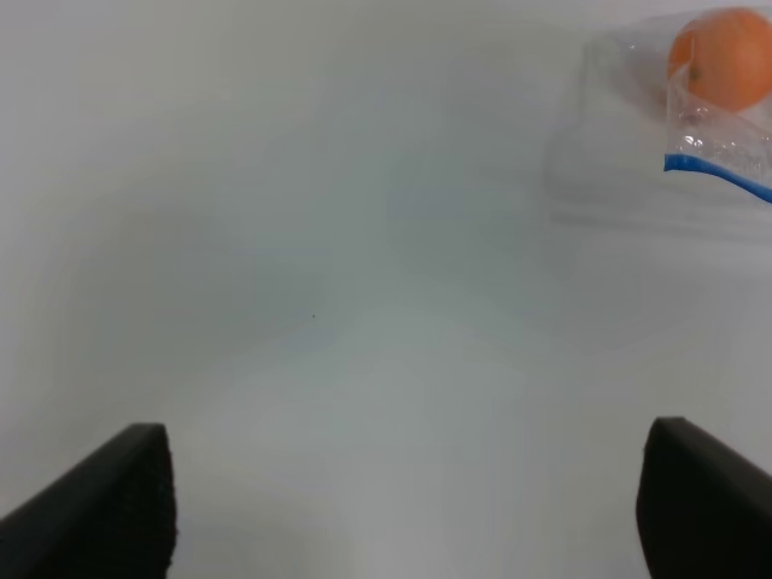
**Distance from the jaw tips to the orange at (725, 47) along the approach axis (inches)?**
14.5 inches

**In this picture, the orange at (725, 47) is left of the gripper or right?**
right

